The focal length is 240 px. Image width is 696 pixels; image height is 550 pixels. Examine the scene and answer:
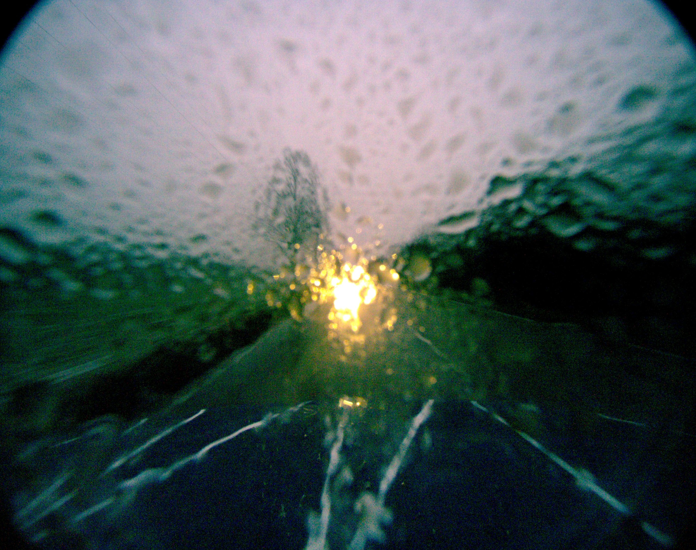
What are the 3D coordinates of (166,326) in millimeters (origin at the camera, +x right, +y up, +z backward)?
(-11876, -3145, -15906)

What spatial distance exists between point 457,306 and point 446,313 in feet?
7.38

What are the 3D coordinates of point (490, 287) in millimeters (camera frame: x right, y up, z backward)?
(11532, -818, -19946)

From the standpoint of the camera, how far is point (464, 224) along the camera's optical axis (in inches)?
1148

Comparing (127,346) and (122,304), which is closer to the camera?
(127,346)

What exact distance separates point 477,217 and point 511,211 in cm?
1001

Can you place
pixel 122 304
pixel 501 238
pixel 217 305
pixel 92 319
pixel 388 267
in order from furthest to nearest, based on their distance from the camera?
pixel 388 267 → pixel 122 304 → pixel 217 305 → pixel 92 319 → pixel 501 238

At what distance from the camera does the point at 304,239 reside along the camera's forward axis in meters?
23.4

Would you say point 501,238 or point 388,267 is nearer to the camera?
point 501,238

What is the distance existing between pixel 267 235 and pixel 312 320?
14.7m

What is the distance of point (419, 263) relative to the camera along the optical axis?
35484 mm

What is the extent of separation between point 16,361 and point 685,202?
2726 cm

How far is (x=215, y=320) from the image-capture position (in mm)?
16028

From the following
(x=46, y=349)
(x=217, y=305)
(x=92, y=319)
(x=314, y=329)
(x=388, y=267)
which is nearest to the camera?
(x=314, y=329)

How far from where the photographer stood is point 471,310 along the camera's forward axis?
34.2ft

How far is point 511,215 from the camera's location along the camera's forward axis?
19479 mm

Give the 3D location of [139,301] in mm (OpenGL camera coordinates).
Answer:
(-28210, -3155, -32883)

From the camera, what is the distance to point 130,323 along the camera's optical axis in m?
16.8

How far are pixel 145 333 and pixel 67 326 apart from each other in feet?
22.8

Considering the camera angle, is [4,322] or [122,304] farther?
[122,304]

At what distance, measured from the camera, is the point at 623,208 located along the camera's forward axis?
11.4 m

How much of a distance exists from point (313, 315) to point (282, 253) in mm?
15312

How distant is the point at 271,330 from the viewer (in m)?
7.86
